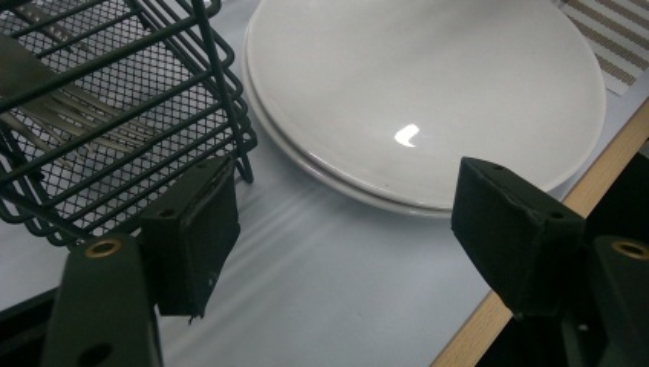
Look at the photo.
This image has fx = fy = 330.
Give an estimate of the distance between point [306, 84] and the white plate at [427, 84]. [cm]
7
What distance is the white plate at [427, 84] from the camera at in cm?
20
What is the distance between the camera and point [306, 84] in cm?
19
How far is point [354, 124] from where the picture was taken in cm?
19
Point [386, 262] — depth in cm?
16
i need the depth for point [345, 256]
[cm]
16
